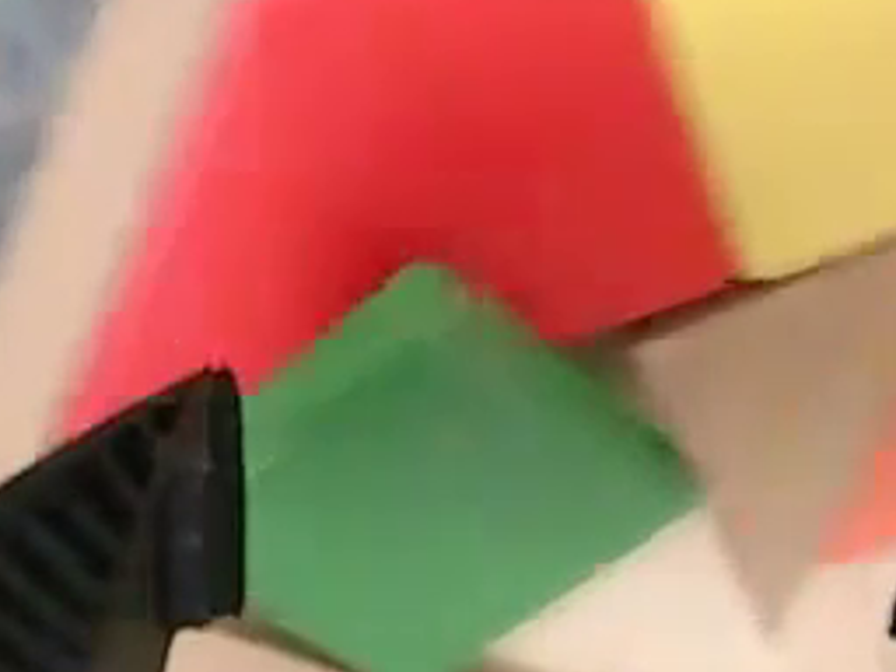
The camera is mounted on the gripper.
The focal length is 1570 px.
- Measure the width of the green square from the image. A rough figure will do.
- Maybe 0.04 m.
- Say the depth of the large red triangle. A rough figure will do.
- 0.13 m.
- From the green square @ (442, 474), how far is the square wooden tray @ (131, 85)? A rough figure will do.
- ~0.04 m
